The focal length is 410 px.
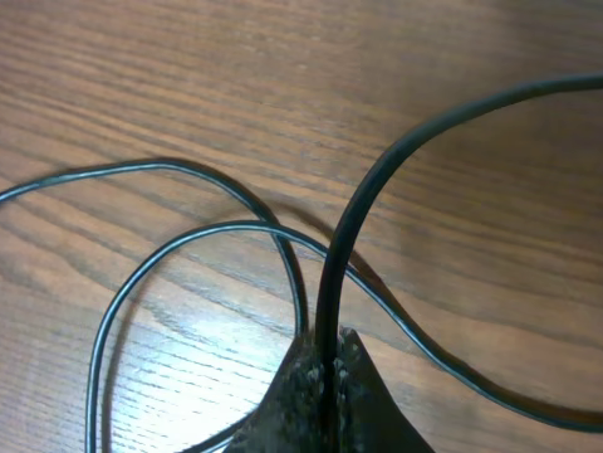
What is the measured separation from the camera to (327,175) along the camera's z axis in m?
0.188

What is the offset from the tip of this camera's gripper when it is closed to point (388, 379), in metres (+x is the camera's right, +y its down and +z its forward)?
(0.036, 0.035, 0.088)

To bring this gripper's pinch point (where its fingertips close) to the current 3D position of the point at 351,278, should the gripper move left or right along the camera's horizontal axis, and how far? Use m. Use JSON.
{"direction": "right", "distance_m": 0.019}

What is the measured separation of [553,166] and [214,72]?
0.162m

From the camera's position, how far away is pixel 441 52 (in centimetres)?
18.3

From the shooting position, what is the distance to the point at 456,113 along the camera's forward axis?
0.182 m

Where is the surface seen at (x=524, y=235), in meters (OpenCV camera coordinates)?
(0.099, 0.004, 0.177)

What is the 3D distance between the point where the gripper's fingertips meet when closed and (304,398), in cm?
2.6

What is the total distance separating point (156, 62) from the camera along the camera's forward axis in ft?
0.657

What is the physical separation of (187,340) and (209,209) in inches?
2.47

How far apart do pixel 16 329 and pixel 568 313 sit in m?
0.261

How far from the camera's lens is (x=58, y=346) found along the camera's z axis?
0.668 feet

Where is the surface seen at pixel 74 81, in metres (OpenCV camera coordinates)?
(-0.113, -0.072, 0.205)

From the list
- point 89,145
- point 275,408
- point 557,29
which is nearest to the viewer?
point 275,408

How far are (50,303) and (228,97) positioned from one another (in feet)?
0.439

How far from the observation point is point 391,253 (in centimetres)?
18.4

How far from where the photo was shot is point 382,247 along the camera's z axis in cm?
18.4

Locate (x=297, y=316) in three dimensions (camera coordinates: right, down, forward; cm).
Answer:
(-0.2, 4.1, 18.8)

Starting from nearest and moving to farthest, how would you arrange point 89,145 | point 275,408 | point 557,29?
point 275,408 → point 557,29 → point 89,145

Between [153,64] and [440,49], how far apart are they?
13.7cm

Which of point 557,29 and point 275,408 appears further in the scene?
point 557,29

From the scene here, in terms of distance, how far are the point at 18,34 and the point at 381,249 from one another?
0.211m

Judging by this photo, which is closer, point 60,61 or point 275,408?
point 275,408

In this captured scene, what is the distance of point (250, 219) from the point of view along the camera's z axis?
192mm

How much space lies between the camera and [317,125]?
0.622 ft

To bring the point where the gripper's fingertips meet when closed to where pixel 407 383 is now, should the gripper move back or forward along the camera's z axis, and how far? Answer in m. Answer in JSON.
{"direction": "forward", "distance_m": 0.087}
